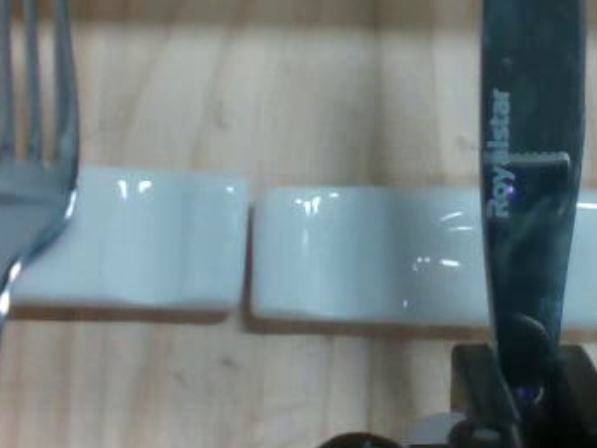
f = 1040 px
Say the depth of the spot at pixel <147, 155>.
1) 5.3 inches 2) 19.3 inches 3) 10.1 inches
3
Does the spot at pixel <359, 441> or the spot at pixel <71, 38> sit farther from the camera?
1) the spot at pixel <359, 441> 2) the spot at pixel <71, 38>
2
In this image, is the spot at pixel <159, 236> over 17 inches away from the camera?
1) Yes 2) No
2
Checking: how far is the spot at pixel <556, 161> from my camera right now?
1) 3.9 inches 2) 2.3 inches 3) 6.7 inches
3
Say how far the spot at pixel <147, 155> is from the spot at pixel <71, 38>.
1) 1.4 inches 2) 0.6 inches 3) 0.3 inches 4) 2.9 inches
1
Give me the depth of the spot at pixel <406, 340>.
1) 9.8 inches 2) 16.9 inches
1
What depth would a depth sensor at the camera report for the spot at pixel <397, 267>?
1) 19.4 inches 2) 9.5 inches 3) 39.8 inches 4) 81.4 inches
2
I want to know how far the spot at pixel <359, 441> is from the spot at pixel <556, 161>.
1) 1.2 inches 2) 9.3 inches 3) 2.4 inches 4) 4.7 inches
3
